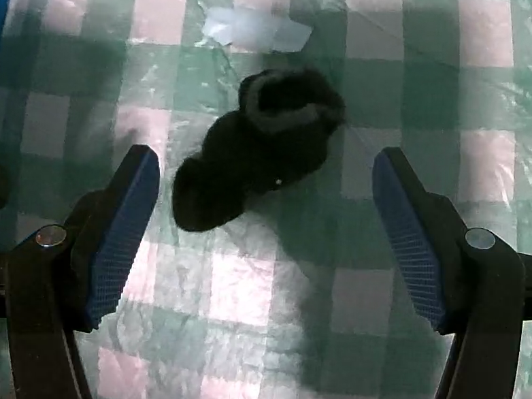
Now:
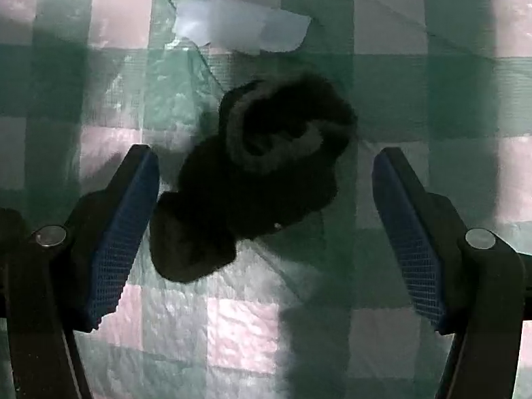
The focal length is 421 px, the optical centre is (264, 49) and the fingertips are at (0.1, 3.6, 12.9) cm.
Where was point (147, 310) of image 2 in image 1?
[160, 265]
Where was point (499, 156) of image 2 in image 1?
[460, 146]
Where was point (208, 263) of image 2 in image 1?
[217, 220]
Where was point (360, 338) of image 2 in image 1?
[342, 294]
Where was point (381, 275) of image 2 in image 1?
[362, 239]
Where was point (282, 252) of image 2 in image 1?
[279, 215]
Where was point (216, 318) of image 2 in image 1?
[220, 272]
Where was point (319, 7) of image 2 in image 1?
[320, 20]
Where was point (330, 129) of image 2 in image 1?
[324, 111]
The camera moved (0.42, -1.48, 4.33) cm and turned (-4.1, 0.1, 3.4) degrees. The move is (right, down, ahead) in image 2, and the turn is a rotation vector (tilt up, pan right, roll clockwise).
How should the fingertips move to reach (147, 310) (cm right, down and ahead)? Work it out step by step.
Same point in image 1: (160, 265)
Lens distortion: too large to triangulate
Depth ≈ 15.1 cm
Right of the camera ≈ -5.0 cm
Down from the camera ≈ 11.2 cm
Offset = (right, down, depth) - fingertips = (-5.0, 11.2, 15.1) - (0.1, 3.6, 12.9) = (-5.1, 7.6, 2.2) cm
Would the fingertips close on that exact spot? no
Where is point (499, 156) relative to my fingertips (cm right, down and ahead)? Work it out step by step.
Same point in image 1: (460, 146)
Lens distortion: too large to triangulate
Depth ≈ 14.2 cm
Right of the camera ≈ 9.2 cm
Down from the camera ≈ 4.2 cm
Offset = (right, down, depth) - fingertips = (9.2, 4.2, 14.2) - (0.1, 3.6, 12.9) = (9.1, 0.6, 1.3) cm
Would the fingertips close on that exact spot? no
